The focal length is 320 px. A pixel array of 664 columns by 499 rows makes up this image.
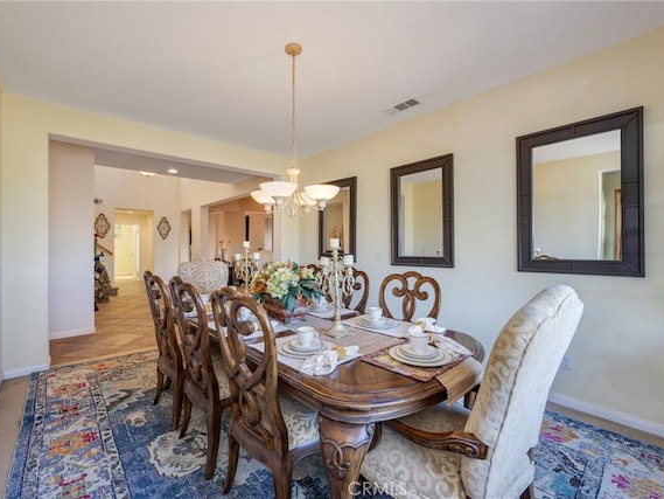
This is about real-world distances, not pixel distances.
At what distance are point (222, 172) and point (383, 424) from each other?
554cm

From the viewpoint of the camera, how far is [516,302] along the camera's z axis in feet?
9.20

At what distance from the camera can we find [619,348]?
231 cm

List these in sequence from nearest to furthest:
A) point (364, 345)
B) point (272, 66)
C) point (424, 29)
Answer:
point (364, 345) → point (424, 29) → point (272, 66)

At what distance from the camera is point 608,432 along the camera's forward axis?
2.17 m

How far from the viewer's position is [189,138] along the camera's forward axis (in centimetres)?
397

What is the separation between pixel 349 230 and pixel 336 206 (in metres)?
0.43

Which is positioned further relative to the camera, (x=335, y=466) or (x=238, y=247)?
(x=238, y=247)

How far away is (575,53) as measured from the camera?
2421mm

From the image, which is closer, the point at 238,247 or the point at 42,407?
the point at 42,407

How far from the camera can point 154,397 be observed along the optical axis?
2496mm

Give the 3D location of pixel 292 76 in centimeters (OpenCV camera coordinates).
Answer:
(-34, -146, 268)

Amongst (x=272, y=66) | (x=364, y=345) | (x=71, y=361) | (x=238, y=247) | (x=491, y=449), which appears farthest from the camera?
(x=238, y=247)

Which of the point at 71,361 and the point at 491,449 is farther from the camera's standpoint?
the point at 71,361

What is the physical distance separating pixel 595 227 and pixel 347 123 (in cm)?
255

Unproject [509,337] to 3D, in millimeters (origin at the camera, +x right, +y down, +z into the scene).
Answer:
(532, 263, 979)

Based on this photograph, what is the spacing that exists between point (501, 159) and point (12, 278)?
15.2 feet

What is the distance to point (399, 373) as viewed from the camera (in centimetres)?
133

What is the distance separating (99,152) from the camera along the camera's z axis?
466cm

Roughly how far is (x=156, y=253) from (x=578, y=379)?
9924 mm

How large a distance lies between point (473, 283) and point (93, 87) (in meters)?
3.89

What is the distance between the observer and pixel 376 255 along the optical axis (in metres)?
4.00

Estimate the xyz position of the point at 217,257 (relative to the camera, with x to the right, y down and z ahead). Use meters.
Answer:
(-3.34, 0.24, 9.18)
